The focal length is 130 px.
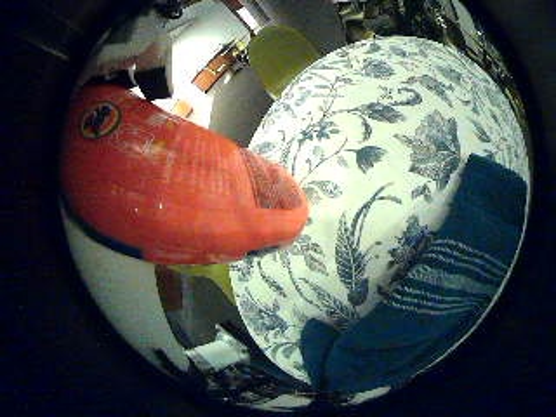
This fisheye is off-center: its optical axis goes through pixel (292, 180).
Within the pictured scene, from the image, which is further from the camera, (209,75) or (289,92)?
(209,75)

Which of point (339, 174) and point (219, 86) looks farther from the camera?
point (219, 86)

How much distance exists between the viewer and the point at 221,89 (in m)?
2.727

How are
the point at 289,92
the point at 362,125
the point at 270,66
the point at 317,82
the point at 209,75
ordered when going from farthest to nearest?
1. the point at 209,75
2. the point at 270,66
3. the point at 289,92
4. the point at 317,82
5. the point at 362,125

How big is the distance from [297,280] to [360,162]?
162mm

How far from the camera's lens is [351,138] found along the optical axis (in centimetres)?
15.9

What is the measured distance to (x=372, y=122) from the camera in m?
0.153

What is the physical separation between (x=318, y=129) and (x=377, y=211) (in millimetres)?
133

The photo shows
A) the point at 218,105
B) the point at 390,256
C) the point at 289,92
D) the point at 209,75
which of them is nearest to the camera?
the point at 390,256

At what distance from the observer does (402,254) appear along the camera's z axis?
0.313 feet

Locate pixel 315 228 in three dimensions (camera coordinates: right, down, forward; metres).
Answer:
(0.023, 0.063, 0.145)

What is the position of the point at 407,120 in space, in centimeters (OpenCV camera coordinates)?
(15.0, -7.2, 13.3)

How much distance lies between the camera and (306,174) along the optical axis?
0.561 ft

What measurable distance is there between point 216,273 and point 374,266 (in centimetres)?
86.4

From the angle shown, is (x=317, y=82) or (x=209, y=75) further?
(x=209, y=75)

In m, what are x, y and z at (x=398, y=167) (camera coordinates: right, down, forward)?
(0.117, -0.008, 0.125)

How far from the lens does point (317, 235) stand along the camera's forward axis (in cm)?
14.2

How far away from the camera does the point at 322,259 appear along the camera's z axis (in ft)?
0.427

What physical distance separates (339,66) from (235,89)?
9.470ft

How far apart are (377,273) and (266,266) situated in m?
0.138

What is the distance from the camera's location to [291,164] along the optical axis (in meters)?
0.187

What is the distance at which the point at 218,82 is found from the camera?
307.7 cm

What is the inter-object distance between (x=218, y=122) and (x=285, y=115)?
2.416 meters
